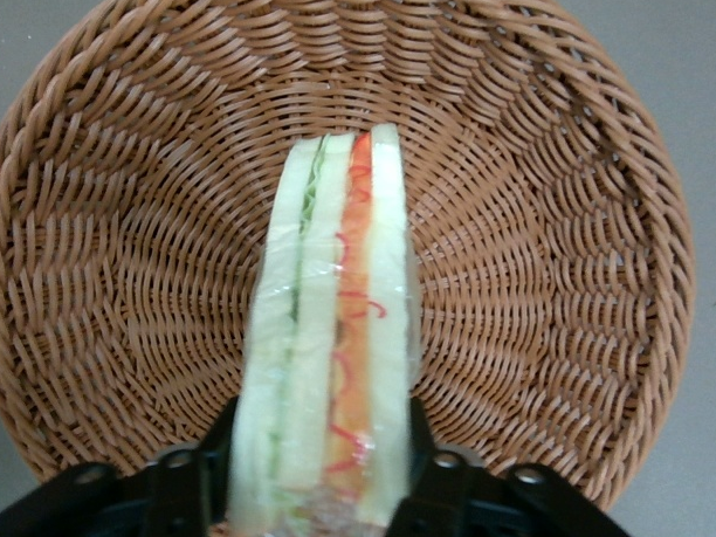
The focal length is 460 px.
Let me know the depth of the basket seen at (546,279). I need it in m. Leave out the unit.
0.222
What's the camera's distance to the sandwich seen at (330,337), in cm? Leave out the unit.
14.6
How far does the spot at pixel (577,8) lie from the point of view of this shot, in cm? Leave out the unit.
21.5
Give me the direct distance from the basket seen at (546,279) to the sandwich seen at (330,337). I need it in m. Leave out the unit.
0.128
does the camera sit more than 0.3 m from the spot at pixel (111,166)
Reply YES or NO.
NO.
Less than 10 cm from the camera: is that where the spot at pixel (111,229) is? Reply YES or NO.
NO.
